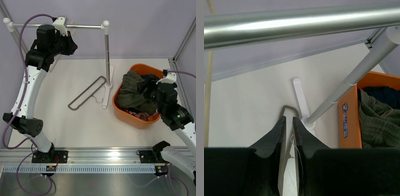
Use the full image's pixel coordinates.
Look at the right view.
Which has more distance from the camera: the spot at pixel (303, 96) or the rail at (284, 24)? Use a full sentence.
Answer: Between the rail at (284, 24) and the spot at pixel (303, 96), the one lying at greater depth is the spot at pixel (303, 96).
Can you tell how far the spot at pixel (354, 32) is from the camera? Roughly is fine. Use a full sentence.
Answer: Looking through the camera, the spot at pixel (354, 32) is about 0.77 m away.
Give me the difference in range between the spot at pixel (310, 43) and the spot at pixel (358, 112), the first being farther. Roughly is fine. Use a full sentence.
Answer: Subtracting the depth of the spot at pixel (358, 112) from that of the spot at pixel (310, 43) gives 0.22 m.
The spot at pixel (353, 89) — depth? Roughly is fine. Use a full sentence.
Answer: From where the picture was taken, the spot at pixel (353, 89) is about 0.52 m away.
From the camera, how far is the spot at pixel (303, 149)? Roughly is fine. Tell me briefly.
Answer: The spot at pixel (303, 149) sits 0.07 m from the camera.
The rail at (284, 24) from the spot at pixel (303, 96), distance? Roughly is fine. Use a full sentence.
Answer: The rail at (284, 24) and the spot at pixel (303, 96) sit about 0.51 m from each other.
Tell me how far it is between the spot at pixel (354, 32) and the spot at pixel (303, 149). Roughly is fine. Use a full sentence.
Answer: From the spot at pixel (354, 32) to the spot at pixel (303, 149) it is 0.82 m.
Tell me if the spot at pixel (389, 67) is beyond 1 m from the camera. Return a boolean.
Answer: False
